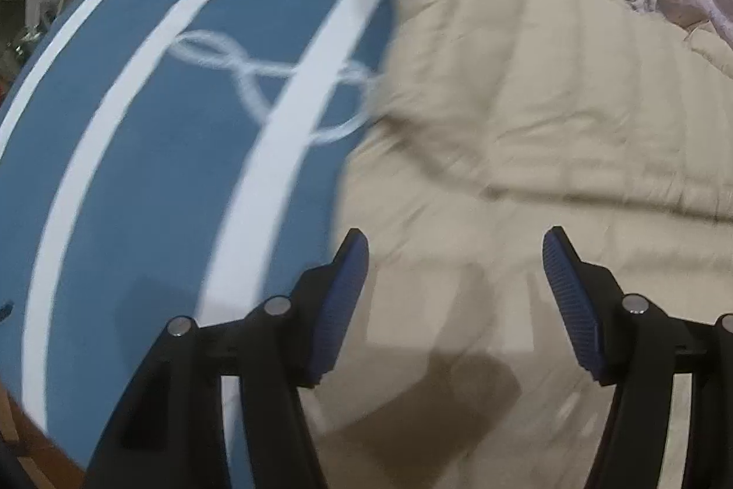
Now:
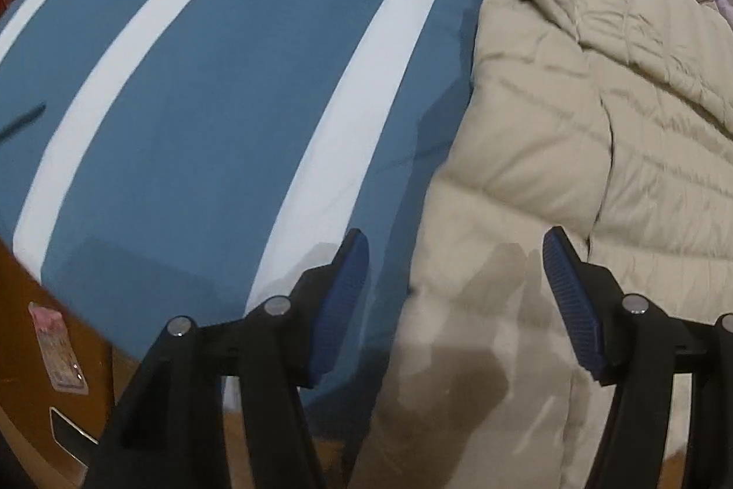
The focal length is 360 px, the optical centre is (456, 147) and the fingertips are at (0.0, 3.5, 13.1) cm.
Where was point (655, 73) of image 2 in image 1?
[607, 196]
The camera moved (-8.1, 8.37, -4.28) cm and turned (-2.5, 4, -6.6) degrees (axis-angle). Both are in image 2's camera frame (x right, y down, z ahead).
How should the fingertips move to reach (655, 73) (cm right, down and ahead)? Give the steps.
In image 1: (607, 196)
Lens distortion: too large to triangulate
Estimated depth ≈ 23.8 cm
Right of the camera ≈ 15.0 cm
Down from the camera ≈ -5.6 cm
Offset = (right, down, depth) − fingertips = (15.0, -5.6, 23.8) − (0.0, 3.5, 13.1) = (15.0, -9.1, 10.7) cm
Between the fingers? no
